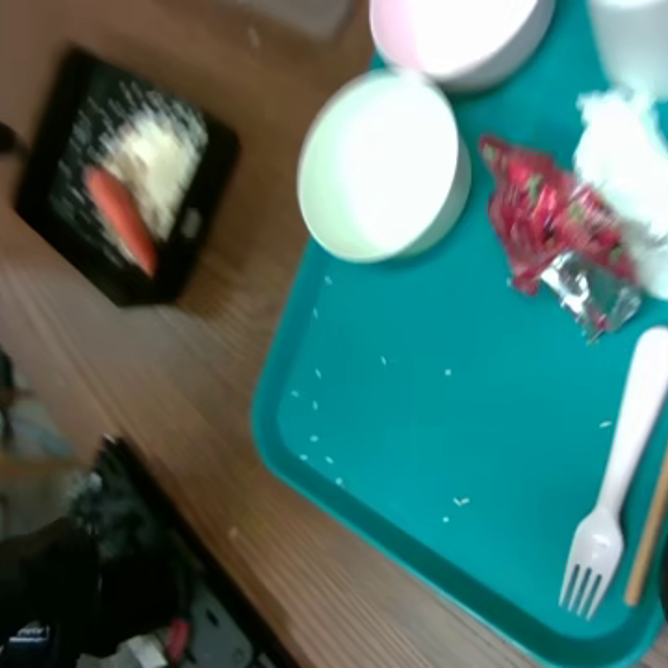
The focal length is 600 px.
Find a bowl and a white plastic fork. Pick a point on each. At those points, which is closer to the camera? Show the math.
Bowl: pixel (386, 164), depth: about 42.1 cm
White plastic fork: pixel (596, 550), depth: about 32.4 cm
Comparison: 32.4 < 42.1
Answer: white plastic fork
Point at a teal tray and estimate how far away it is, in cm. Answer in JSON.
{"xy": [440, 390], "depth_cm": 38.8}
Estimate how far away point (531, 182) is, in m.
0.316
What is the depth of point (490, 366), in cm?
37.1
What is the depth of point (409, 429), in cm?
39.9
